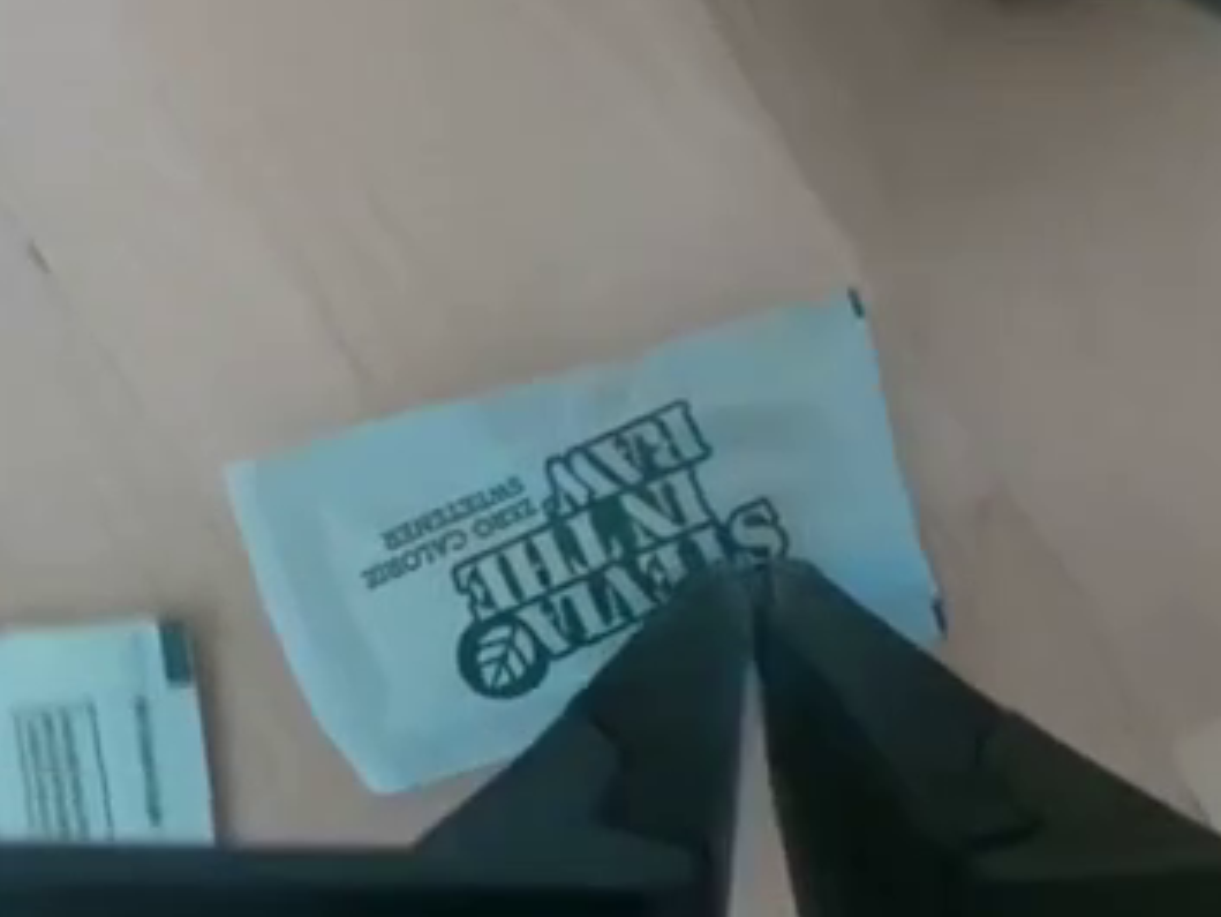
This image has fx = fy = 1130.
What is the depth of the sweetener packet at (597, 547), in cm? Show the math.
Physical size ≈ 5.3 cm
Endpoints: (277, 636), (894, 465)
Size in the image = √((894 − 277)² + (636 − 465)²) = 640 px
Depth = focal length × physical size / size in the image = 1130 × 5.3 / 640 = 9.4 cm
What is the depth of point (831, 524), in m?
0.09
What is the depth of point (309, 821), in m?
0.10
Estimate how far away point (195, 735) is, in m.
0.09
